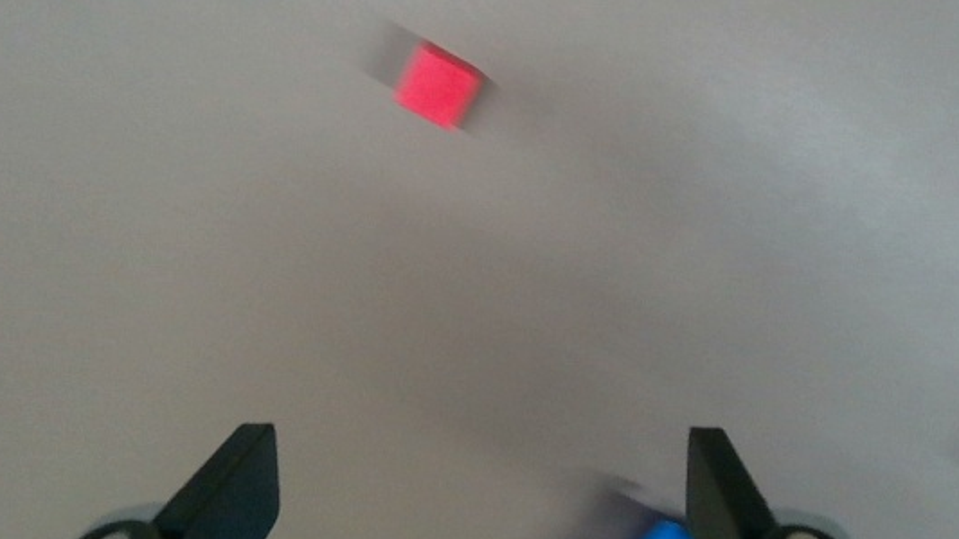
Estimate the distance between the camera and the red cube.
15.1 inches
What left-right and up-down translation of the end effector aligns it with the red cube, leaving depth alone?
Left: 1.5 inches and up: 4.3 inches
